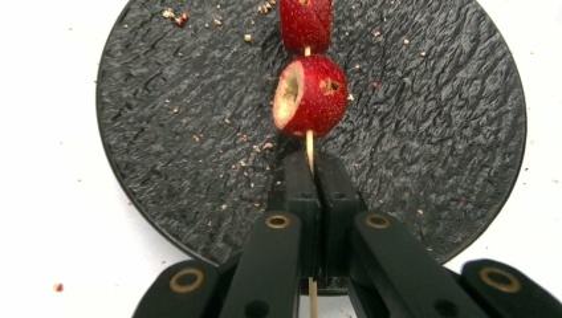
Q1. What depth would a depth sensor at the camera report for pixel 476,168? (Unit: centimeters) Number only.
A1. 13.2

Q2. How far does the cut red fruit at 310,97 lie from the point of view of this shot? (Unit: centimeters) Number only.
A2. 9.5

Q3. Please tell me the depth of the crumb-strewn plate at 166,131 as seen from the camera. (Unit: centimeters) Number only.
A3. 13.3

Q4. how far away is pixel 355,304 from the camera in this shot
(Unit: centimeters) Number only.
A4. 7.3

